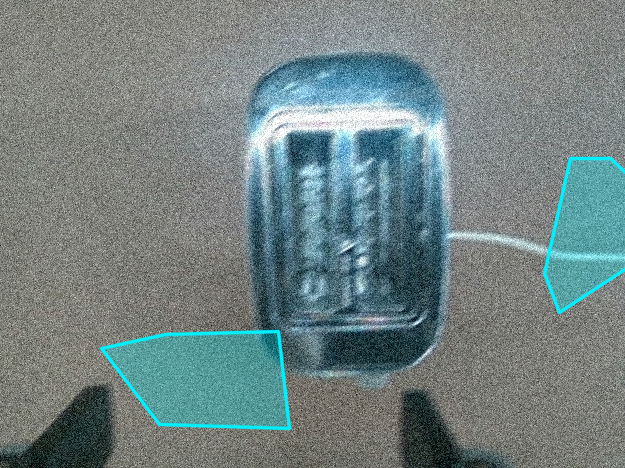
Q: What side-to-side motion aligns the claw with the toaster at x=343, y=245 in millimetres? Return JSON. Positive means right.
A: {"right_mm": 51}
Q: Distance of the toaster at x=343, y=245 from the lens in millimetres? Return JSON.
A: {"answer_mm": 379}
